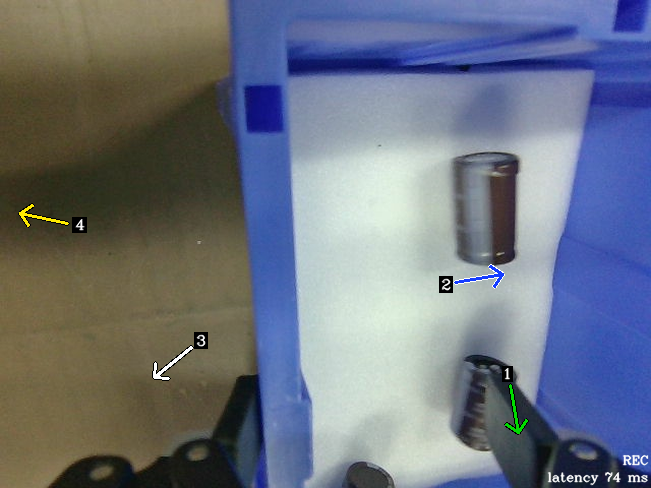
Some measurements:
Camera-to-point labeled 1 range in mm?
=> 120 mm
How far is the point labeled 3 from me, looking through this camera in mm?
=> 290 mm
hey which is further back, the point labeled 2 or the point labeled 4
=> the point labeled 2
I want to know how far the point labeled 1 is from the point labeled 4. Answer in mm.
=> 257 mm
